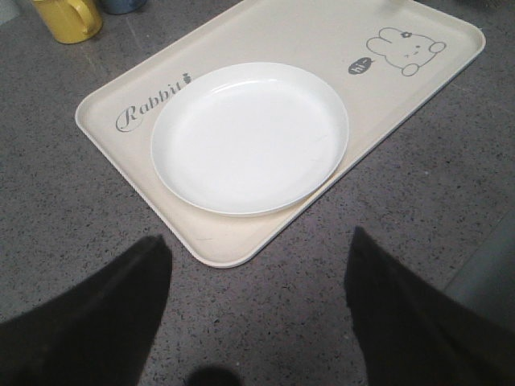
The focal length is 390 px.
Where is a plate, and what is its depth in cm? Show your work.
Location: (251, 137)
Edges: (151, 139), (348, 139)
Apparent size = 348 - 151 = 197 px
Real size ≈ 18.2 cm
Distance from the camera = focal length · real size / apparent size = 390 · 18.2 / 197 = 36.0 cm
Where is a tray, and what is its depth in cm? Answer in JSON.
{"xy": [387, 54], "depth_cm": 42.9}
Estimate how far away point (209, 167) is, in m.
0.36
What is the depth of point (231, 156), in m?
0.37
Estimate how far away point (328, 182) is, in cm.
33.3
